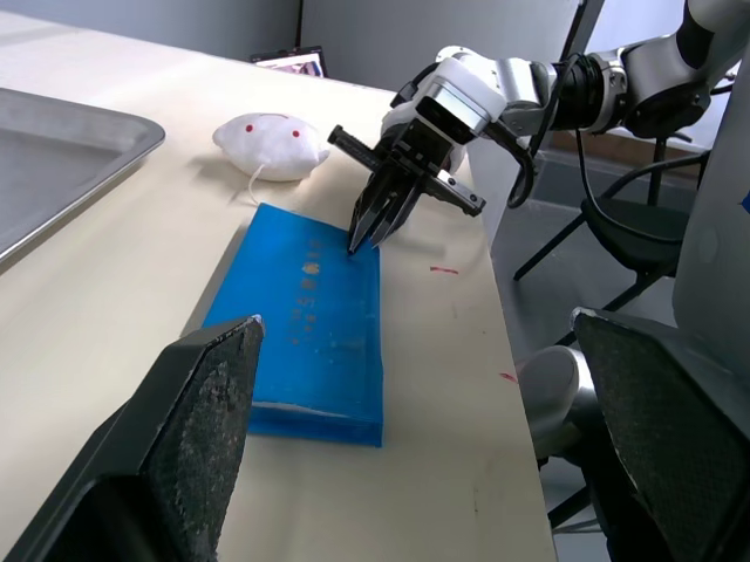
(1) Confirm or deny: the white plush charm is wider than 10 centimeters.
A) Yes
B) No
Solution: B) No
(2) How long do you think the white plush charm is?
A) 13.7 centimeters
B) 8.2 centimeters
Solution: B) 8.2 centimeters
